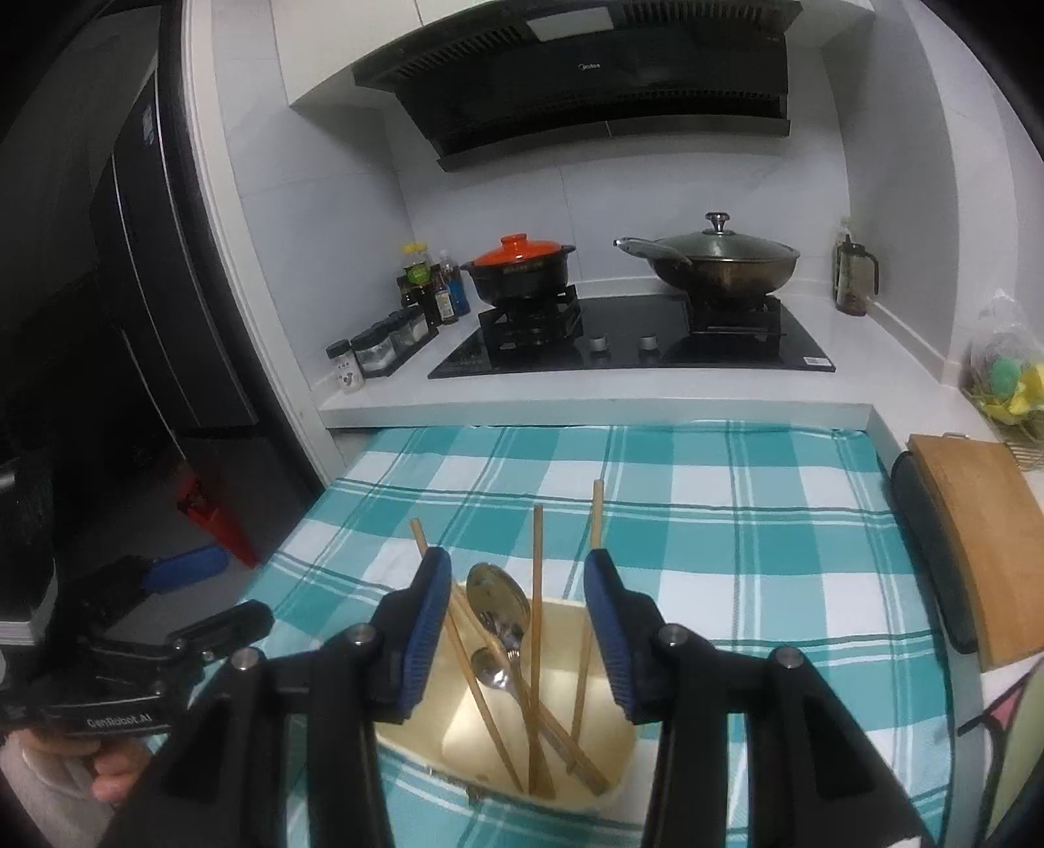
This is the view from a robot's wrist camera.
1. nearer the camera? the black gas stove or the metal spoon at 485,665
metal spoon
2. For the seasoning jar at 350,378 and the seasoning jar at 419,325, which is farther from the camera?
seasoning jar at 419,325
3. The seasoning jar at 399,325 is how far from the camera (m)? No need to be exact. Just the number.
0.89
